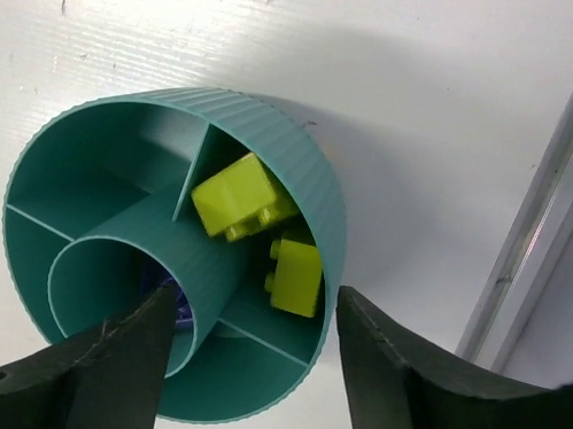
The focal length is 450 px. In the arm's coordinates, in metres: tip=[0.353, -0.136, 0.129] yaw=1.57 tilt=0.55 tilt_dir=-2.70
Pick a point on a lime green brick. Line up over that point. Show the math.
Lime green brick: pixel (241, 201)
Going straight down, the gripper lands at: (282, 249)
Gap right in the picture ~ -0.011 m
Gap up in the picture ~ 0.024 m
Picture right, in the arm's axes = (cos(yaw), sin(yaw)) = (cos(1.57), sin(1.57)) = (0.001, 1.000)
Picture up, in the arm's axes = (-sin(yaw), cos(yaw)) = (-1.000, 0.001)
Move = gap right * picture right + gap up * picture up = -0.011 * (0.001, 1.000) + 0.024 * (-1.000, 0.001) = (-0.024, -0.011) m
New position = tip + move = (0.353, -0.136) + (-0.024, -0.011) = (0.329, -0.147) m
Length of the move = sqrt((-0.024)**2 + (-0.011)**2) = 0.026 m
Lined up already (within 0.02 m)? 0.026 >= 0.02, so no
